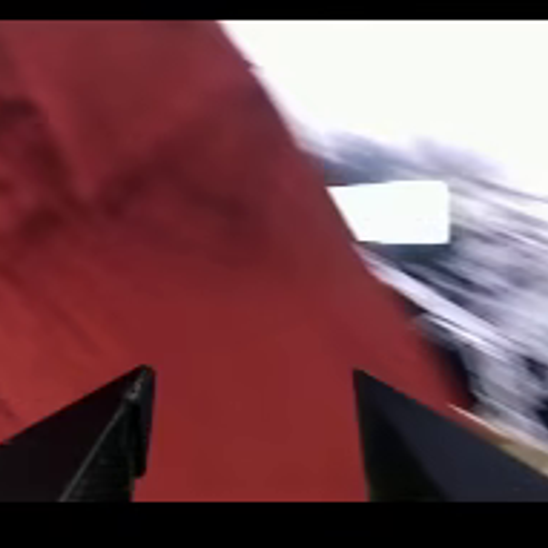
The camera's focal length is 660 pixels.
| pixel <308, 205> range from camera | 28.1 cm |
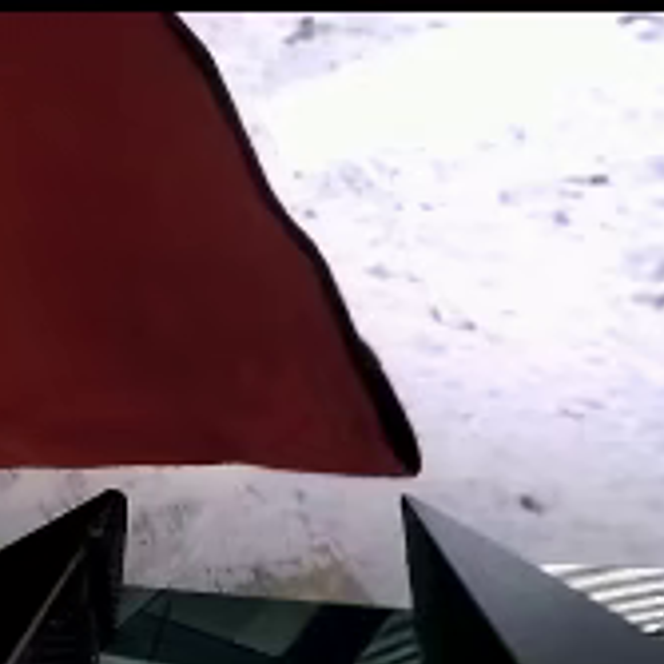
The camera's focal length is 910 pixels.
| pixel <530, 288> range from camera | 18.3 cm |
